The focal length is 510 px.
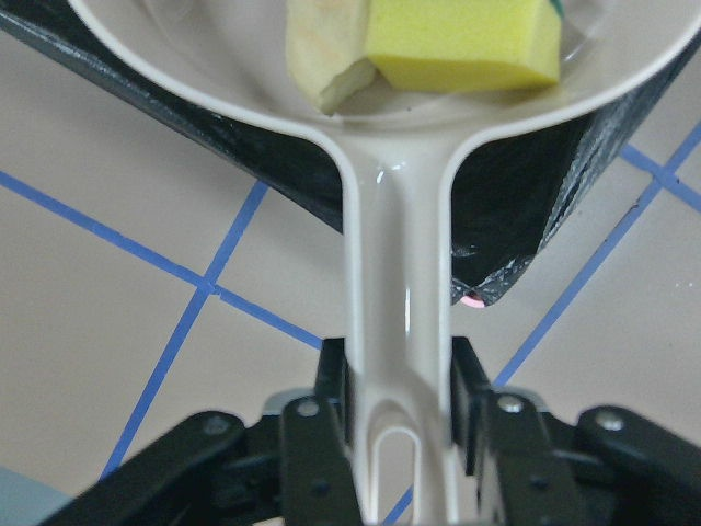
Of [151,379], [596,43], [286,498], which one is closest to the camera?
[286,498]

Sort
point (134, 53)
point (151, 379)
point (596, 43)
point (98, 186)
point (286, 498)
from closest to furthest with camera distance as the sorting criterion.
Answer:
1. point (286, 498)
2. point (134, 53)
3. point (596, 43)
4. point (98, 186)
5. point (151, 379)

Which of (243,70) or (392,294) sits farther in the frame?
(243,70)

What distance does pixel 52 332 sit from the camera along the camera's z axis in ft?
1.290

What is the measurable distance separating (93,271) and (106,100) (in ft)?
0.409

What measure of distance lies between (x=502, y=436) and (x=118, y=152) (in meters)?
0.344

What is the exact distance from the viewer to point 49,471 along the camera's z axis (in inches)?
16.64

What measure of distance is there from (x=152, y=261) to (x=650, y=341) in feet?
1.254

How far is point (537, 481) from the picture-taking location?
83 millimetres

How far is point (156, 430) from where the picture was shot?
415 millimetres

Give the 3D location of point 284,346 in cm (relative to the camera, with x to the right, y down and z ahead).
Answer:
(-5.5, 6.6, 39.3)

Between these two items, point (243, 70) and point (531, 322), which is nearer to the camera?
point (243, 70)

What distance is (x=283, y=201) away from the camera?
361mm

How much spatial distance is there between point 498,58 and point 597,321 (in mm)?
292

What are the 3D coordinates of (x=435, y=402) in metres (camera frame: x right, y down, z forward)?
(0.022, 0.039, 0.142)

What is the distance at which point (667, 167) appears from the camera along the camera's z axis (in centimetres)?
35.3

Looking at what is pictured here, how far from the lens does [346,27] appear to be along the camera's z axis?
6.45 inches

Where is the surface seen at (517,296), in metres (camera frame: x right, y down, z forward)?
(0.122, 0.026, 0.380)

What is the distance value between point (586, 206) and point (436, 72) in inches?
9.59

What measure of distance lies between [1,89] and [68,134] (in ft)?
0.174

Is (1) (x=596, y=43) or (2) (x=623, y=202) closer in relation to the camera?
(1) (x=596, y=43)

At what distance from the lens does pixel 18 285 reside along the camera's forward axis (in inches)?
15.24

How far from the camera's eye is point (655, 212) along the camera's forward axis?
0.365 metres
